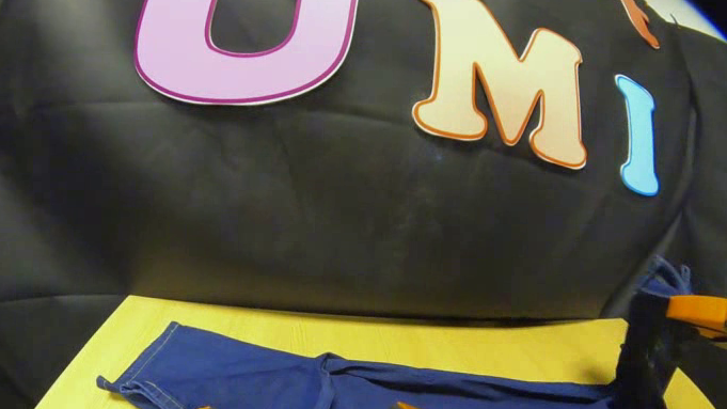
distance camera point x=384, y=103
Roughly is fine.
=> 41 centimeters.
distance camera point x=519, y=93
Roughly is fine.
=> 44 centimeters.
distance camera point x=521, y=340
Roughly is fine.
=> 52 centimeters.
